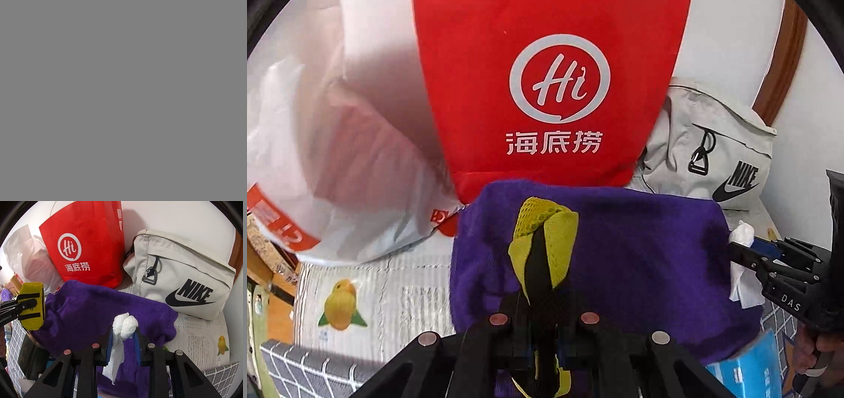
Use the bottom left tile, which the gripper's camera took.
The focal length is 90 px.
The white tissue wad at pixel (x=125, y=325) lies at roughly 102 mm from the camera.
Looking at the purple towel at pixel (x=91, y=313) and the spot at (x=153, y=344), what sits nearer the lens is the spot at (x=153, y=344).
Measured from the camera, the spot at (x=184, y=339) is 178 mm away.
